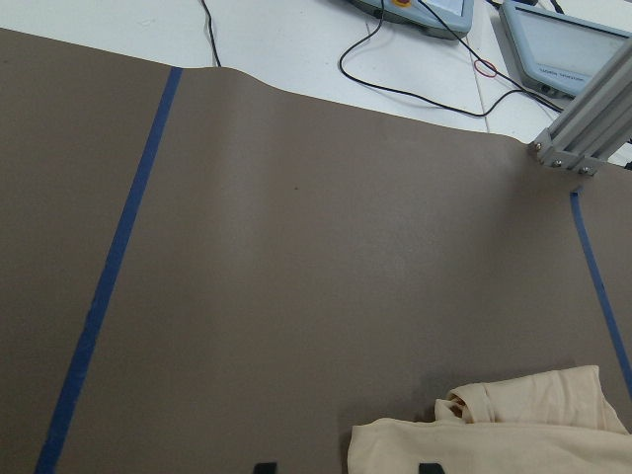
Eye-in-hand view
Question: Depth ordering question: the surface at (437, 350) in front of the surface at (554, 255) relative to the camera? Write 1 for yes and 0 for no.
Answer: 1

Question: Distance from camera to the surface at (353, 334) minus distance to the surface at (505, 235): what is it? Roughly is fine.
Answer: -9 cm

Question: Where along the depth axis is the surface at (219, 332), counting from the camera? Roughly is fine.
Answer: 30 cm

